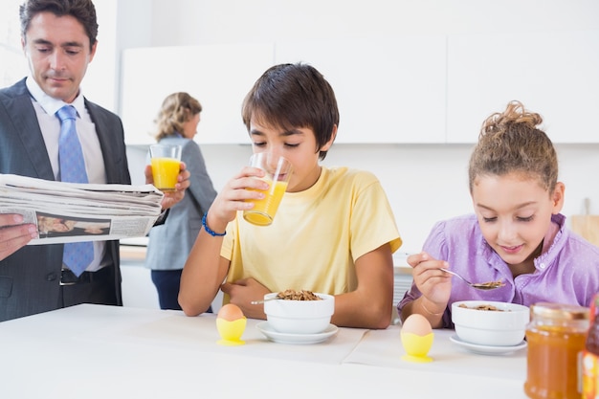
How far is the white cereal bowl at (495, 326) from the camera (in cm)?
94.7
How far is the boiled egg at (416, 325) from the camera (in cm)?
92.3
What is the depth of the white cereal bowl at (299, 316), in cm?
99.6
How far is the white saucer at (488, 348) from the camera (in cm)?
94.4
